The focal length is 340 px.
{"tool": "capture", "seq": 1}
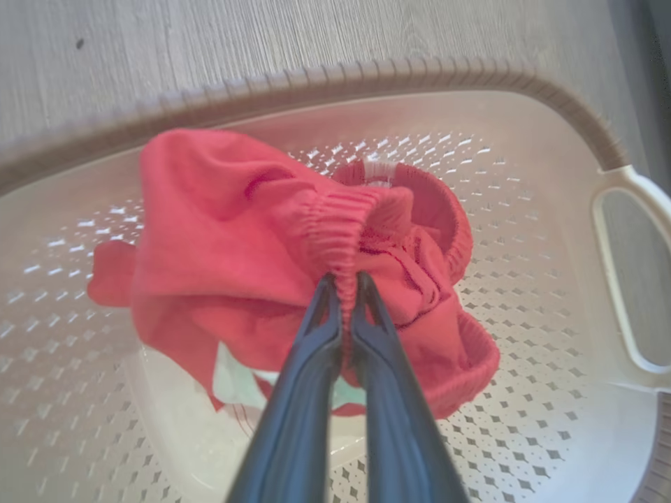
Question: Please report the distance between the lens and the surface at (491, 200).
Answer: 19.7 cm

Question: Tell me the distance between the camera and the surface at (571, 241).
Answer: 17.4 cm

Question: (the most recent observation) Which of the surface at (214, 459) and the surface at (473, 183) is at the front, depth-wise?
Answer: the surface at (473, 183)

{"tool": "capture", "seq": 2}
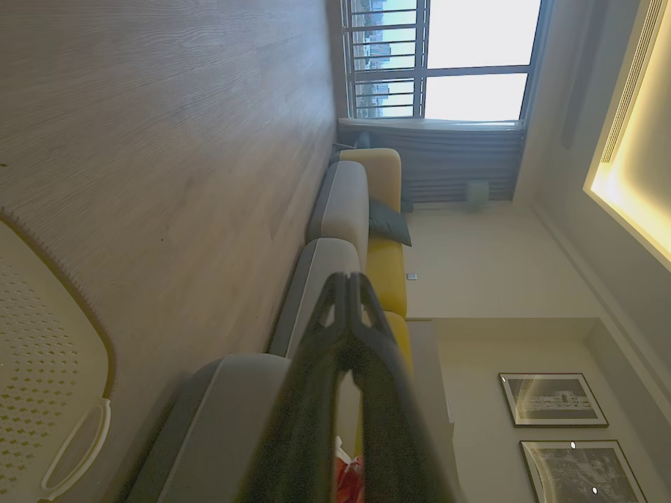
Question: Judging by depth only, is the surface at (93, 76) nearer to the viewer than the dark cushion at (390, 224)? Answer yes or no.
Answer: yes

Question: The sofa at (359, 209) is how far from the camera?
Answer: 238.2 cm

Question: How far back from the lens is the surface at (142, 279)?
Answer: 74.1 cm

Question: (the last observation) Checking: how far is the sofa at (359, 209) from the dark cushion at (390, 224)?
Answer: 75.0 cm

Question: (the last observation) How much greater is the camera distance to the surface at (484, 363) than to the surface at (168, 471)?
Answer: 231.2 cm

